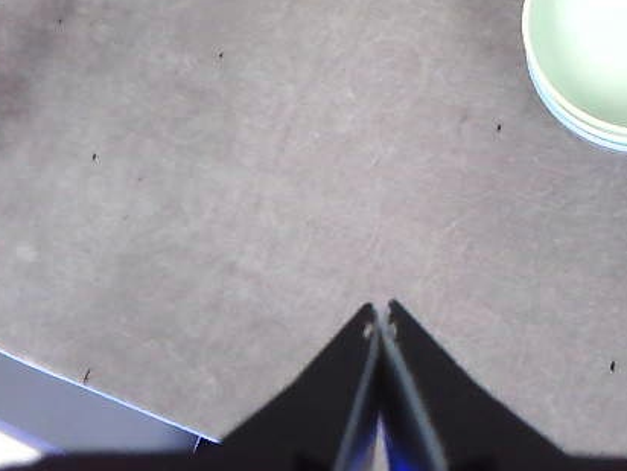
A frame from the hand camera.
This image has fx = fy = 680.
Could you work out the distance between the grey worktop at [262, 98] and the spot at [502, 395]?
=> 262 mm
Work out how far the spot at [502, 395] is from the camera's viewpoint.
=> 417 mm
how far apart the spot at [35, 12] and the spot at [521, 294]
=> 439 mm
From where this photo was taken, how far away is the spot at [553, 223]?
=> 425 mm
